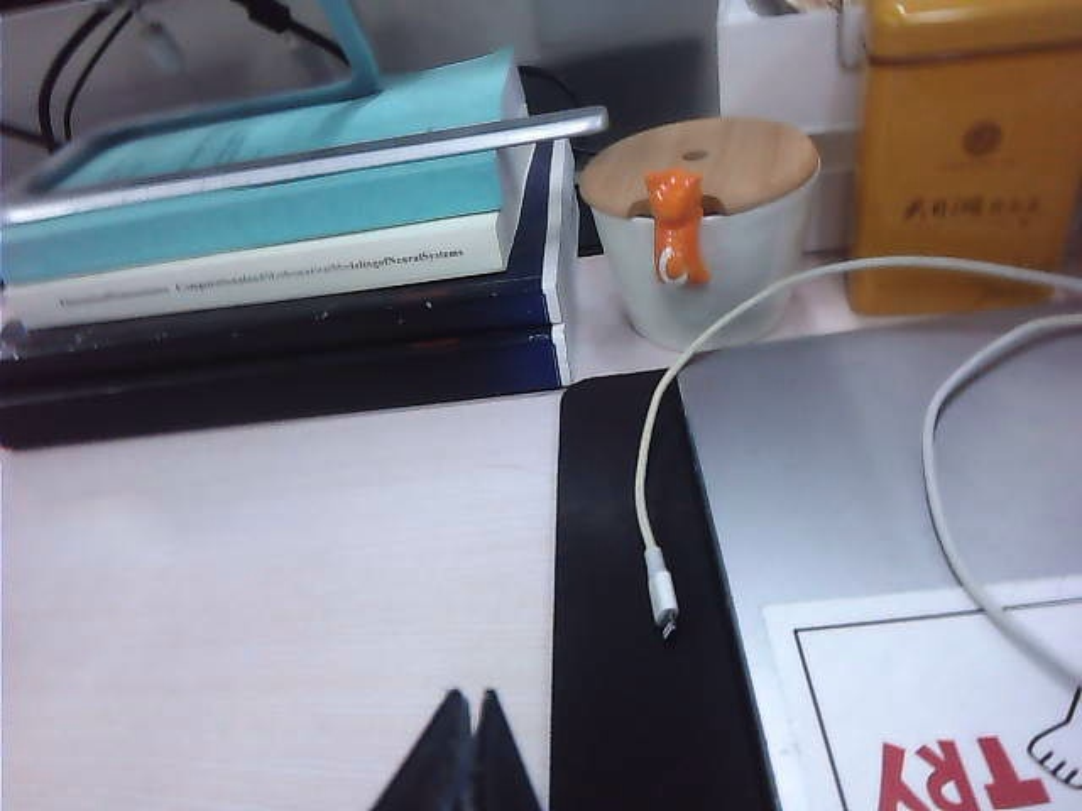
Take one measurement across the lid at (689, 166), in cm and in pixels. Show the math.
Actual span ≈ 10.3 cm
Edges: (583, 170), (816, 163)
Apparent span = √((816 − 583)² + (170 − 163)²) = 233 px
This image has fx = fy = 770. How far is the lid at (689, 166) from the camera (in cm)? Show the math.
Depth = focal length × actual span / apparent span = 770 × 10.3 / 233 = 34.0 cm
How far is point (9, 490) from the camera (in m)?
0.371
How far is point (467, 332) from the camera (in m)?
0.359
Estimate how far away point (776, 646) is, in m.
0.210
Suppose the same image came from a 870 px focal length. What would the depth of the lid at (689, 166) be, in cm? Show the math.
Depth = focal length × actual span / apparent span = 870 × 10.3 / 233 = 38.5 cm
